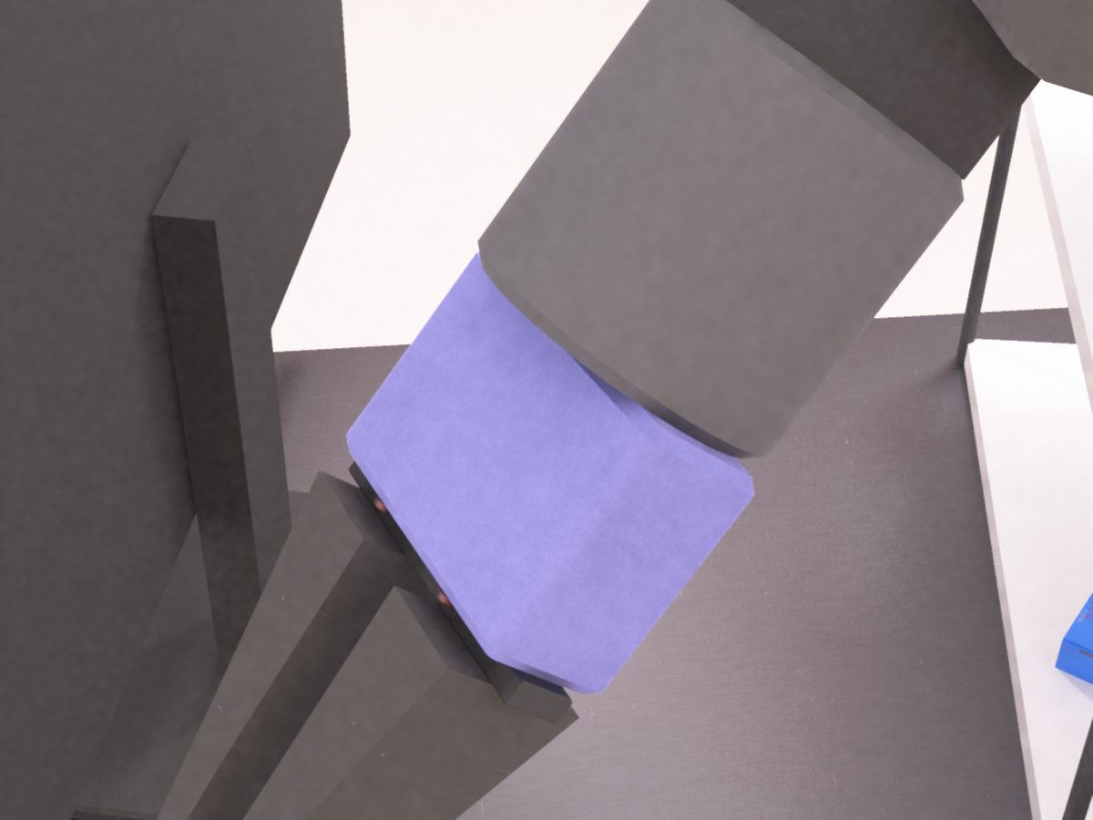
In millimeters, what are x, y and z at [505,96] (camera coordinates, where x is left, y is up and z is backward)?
(53, 414, -2512)

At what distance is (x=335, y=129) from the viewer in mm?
1041

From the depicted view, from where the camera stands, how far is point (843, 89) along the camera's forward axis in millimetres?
338

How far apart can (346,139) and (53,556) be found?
454 mm

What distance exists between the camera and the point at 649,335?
34.6cm

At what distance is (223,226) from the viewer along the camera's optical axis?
746 mm

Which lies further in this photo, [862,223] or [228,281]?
[228,281]

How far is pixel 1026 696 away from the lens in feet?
2.962

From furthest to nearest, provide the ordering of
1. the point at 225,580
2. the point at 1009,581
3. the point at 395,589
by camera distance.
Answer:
the point at 1009,581
the point at 225,580
the point at 395,589

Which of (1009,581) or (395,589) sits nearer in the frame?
(395,589)

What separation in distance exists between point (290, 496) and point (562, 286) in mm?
678

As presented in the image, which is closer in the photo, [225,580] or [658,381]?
[658,381]

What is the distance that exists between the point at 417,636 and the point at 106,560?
38.9 centimetres

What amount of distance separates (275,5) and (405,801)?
584 millimetres

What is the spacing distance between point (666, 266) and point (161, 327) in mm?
459

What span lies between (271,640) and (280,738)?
0.072 feet

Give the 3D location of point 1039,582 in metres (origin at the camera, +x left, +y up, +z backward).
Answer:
(-0.249, -0.087, -0.960)

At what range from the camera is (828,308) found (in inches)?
13.86

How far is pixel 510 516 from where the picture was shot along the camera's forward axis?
36.3 cm

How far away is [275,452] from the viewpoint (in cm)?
86.7

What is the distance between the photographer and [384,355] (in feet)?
3.663

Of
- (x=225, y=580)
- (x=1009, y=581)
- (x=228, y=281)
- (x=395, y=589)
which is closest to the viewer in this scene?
(x=395, y=589)

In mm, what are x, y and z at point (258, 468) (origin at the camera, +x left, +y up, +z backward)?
(127, -26, -839)
